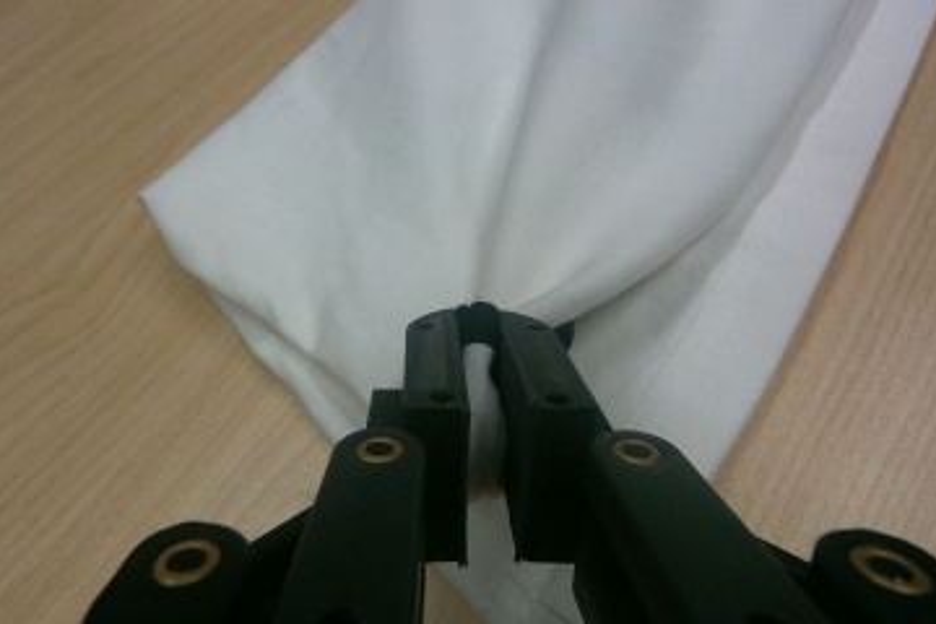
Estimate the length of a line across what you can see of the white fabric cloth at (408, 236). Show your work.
Real size ≈ 17.4 cm
Opposite edges: (165, 236), (838, 236)
Apparent size = 838 − 165 = 673 px
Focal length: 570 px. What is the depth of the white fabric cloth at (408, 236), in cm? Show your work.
Depth = focal length × real size / apparent size = 570 × 17.4 / 673 = 14.7 cm
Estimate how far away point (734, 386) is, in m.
0.097
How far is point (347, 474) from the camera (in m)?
0.066
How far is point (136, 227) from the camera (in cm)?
18.8
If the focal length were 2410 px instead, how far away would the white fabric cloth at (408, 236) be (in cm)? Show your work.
Depth = focal length × real size / apparent size = 2410 × 17.4 / 673 = 62.3 cm
